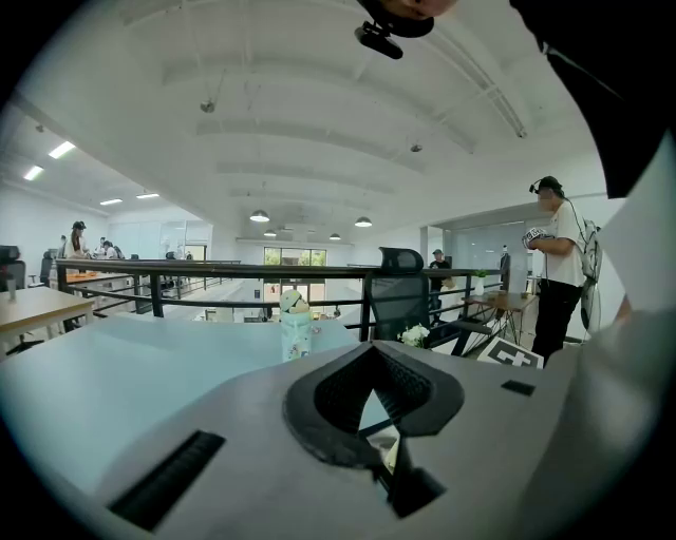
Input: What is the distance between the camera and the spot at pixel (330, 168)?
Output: 3.911 meters
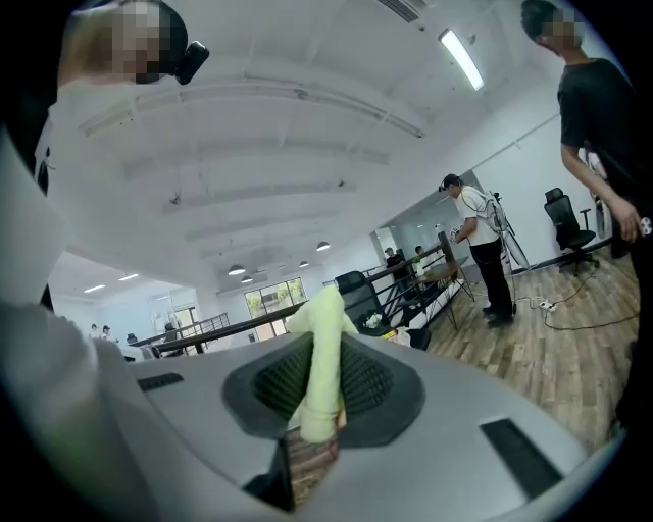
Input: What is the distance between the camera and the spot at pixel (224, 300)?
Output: 5.721 meters
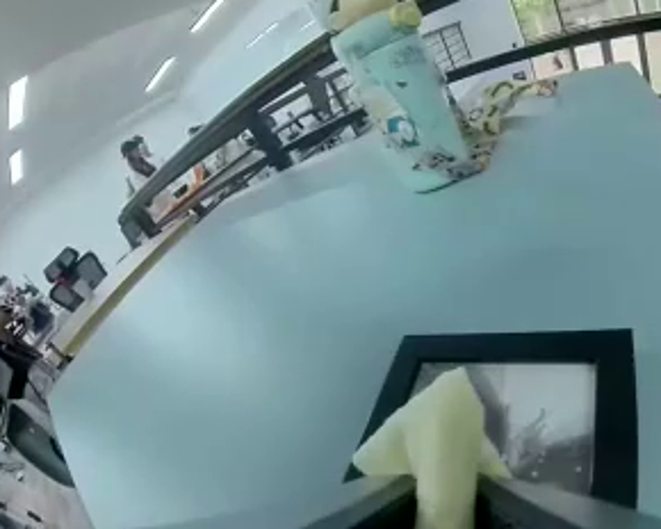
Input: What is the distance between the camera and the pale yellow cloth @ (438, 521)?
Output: 0.077 meters
